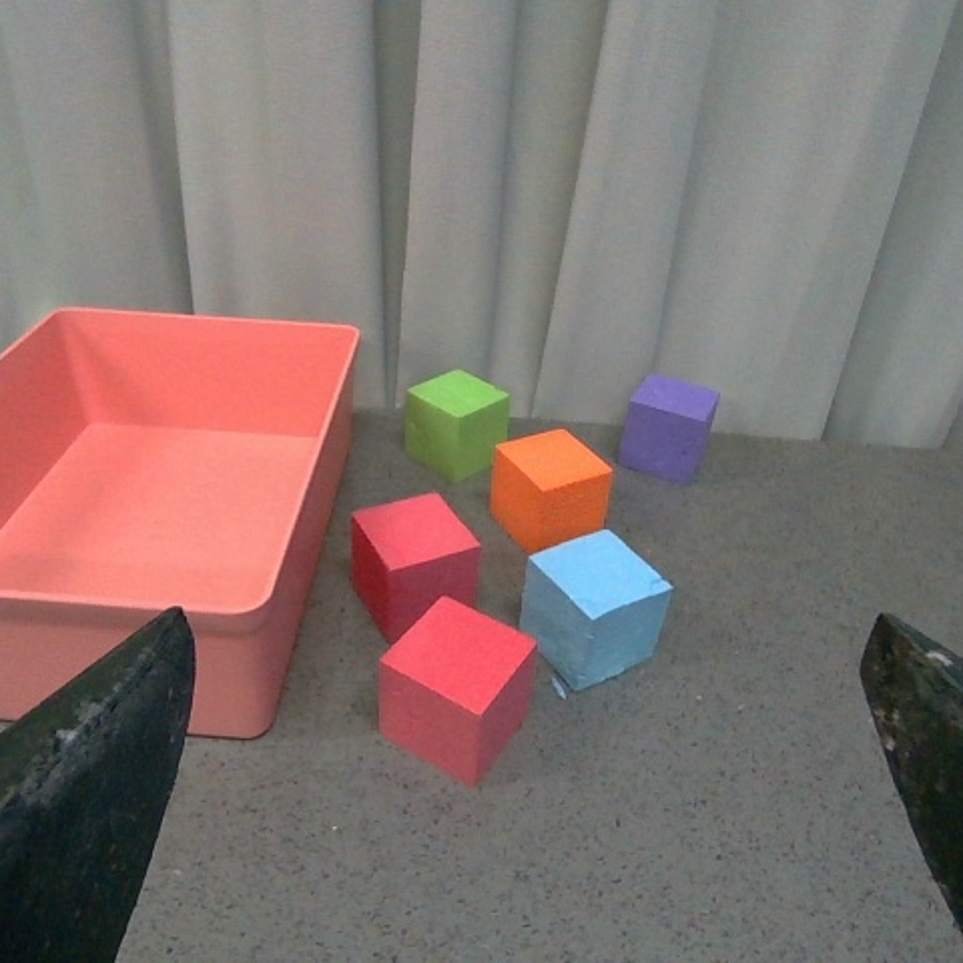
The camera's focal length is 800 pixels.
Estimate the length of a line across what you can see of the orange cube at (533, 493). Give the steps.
Real size: about 9.0 cm
Endpoints: (492, 505), (610, 471)
Size in the image = sqrt((610 - 492)^2 + (505 - 471)^2) = 123 px
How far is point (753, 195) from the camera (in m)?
0.616
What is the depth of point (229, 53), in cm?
58.4
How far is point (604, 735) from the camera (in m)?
0.438
